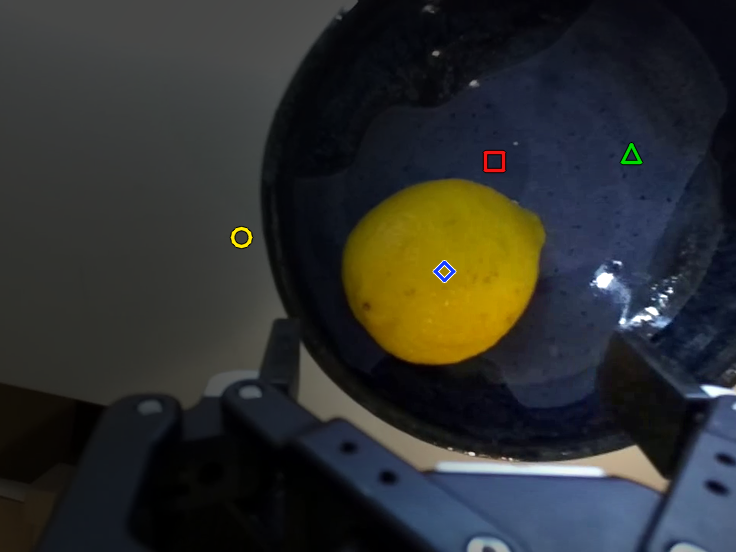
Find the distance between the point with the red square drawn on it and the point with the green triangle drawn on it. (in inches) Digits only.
2.1
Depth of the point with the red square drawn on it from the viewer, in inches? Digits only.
9.4
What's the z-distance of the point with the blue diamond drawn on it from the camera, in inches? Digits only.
7.3
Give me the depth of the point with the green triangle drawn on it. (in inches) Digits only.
9.1
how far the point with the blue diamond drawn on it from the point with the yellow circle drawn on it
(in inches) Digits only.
4.3
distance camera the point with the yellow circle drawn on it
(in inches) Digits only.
10.0
